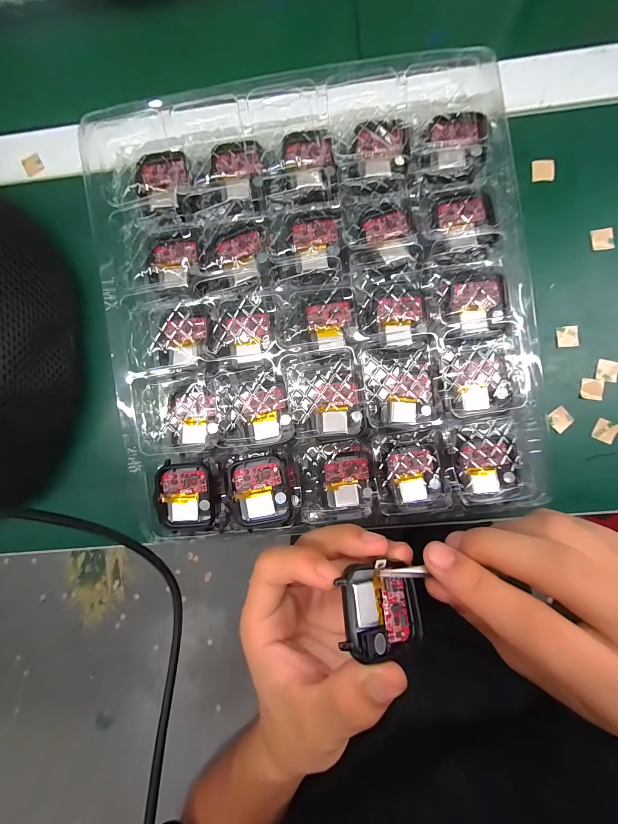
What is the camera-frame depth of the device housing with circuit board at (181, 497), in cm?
19.5
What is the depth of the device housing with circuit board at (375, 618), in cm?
13.7
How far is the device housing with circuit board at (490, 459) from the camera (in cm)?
19.0
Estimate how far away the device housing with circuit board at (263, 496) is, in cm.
18.8
